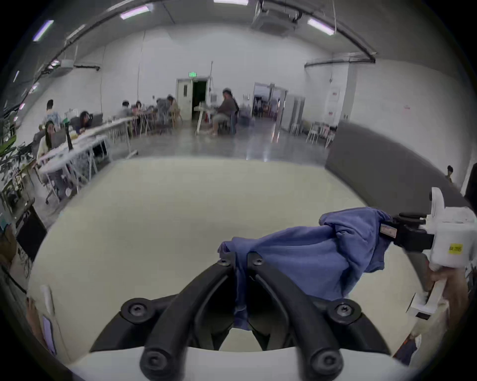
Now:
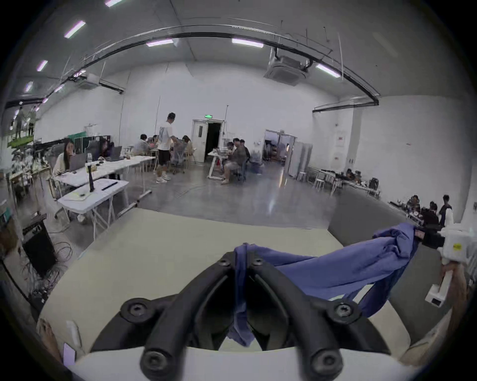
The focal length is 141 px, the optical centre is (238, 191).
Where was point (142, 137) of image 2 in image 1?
[124, 104]
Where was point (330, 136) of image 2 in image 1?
[323, 91]
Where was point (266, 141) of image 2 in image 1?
[256, 97]
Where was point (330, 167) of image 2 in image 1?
[324, 121]
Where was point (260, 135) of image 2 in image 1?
[249, 88]
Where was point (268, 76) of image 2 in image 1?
[254, 27]
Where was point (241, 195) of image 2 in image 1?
[232, 147]
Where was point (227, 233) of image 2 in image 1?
[212, 167]
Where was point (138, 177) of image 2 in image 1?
[123, 143]
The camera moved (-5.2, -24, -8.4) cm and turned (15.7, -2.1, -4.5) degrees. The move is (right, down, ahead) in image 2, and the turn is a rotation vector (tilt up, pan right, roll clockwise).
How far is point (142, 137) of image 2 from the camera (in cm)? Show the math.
Same point in image 1: (124, 104)
Lens distortion: too large to triangulate
Estimated depth ~ 355.2 cm
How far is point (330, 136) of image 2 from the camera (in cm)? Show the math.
Same point in image 1: (323, 91)
Lens distortion: too large to triangulate
Estimated depth ~ 659.0 cm
